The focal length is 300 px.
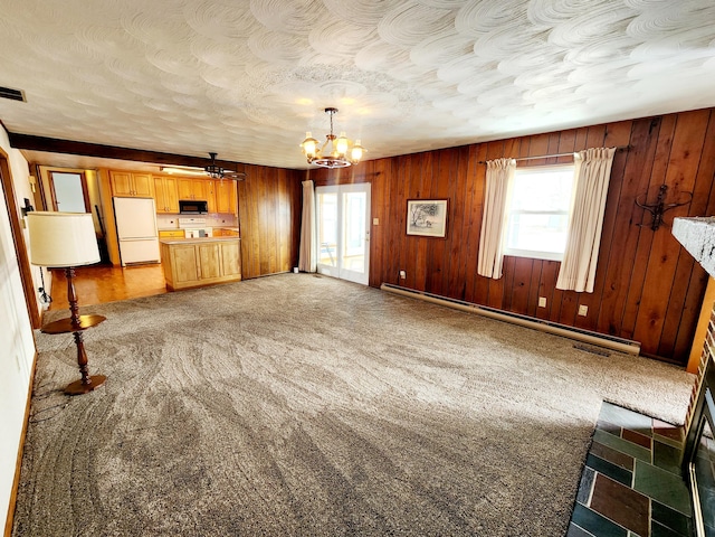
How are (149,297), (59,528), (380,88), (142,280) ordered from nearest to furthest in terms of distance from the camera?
(59,528) < (380,88) < (149,297) < (142,280)

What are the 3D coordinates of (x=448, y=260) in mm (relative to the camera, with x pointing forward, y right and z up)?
(4629, 1423, 131)

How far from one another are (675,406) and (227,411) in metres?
3.42

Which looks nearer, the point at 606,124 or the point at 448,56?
the point at 448,56

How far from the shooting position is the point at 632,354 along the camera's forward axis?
124 inches

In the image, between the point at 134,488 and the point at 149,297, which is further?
the point at 149,297

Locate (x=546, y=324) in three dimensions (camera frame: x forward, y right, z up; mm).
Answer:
(3725, 2381, -709)

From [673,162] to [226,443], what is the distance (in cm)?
451

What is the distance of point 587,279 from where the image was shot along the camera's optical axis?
336 centimetres

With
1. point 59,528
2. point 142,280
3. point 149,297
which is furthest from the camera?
point 142,280

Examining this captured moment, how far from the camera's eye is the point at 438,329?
3.73m

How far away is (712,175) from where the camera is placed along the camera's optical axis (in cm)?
269

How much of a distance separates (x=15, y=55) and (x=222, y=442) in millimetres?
2690

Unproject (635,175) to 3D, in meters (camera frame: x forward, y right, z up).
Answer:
(3.04, 2.85, 0.96)

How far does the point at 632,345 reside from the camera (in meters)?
3.17

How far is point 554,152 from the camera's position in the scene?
3.51m

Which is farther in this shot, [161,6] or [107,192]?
[107,192]

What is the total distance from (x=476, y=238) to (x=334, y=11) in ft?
11.5

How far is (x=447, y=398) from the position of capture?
236 centimetres

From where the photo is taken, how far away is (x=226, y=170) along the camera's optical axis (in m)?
5.69

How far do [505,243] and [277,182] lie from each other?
4765mm

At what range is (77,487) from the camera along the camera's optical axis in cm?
156

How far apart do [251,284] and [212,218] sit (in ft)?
13.3
